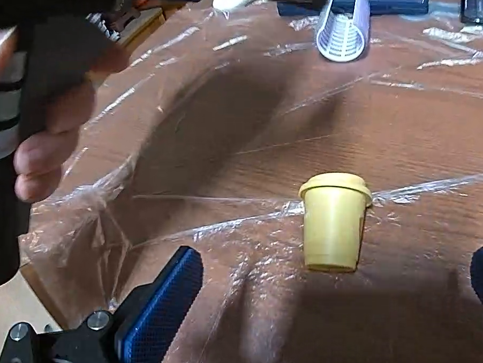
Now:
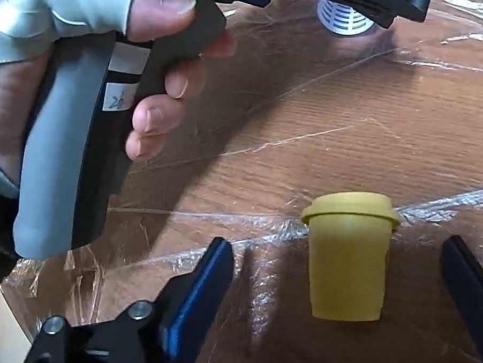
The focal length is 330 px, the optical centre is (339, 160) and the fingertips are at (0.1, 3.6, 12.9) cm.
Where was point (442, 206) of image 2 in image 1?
[407, 192]
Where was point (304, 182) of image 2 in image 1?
[301, 174]
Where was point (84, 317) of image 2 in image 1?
[109, 288]
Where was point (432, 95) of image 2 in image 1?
[405, 109]
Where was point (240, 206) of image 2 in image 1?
[250, 192]
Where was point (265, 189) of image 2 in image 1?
[270, 179]
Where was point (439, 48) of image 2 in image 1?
[415, 72]
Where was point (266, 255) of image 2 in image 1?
[270, 227]
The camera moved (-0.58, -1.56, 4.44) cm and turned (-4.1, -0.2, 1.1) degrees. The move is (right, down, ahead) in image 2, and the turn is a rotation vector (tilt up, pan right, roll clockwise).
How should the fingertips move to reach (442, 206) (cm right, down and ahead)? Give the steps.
Same point in image 1: (407, 192)
Lens distortion: small
Without the rotation = (407, 192) rotated by (4.1, 0.2, -1.1) degrees = (408, 167)
Shift in y = 167 - 206 = -39 px
Pixels from centre = 167 - 160 = 7 px
Depth = (focal length * move down - pixels from centre * move ahead) / shift = (330 * (-1.56) - 7 * 4.44) / (-39) = (-514.8 - 31.08) / (-39) = -545.88 / (-39) = 14.0 cm
Right of the camera ≈ 4.6 cm
Down from the camera ≈ 2.0 cm
From the fingertips = (right, down, depth) - fingertips = (4.6, 2.0, 14.0) - (0.1, 3.6, 12.9) = (4.5, -1.6, 1.1) cm
Between the fingers? maybe
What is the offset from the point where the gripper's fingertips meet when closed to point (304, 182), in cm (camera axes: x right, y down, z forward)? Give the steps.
Same point in image 1: (301, 174)
Lens distortion: small
Without the rotation = (301, 174) rotated by (4.1, 0.2, -1.1) degrees = (302, 151)
Shift in y = 151 - 182 = -31 px
Pixels from centre = 151 - 160 = -9 px
Depth = (focal length * move down - pixels from centre * move ahead) / shift = (330 * (-1.56) - (-9) * 4.44) / (-31) = (-514.8 - (-39.96)) / (-31) = -474.84 / (-31) = 15.3 cm
Right of the camera = (x - centre x) * depth / focal length = (304 - 339) * 15.3 / 330 = -1.6 cm
Down from the camera = (y - centre y) * depth / focal length = (182 - 160) * 15.3 / 330 = 1.0 cm
From the fingertips = (right, down, depth) - fingertips = (-1.6, 1.0, 15.3) - (0.1, 3.6, 12.9) = (-1.7, -2.6, 2.4) cm
Between the fingers? no
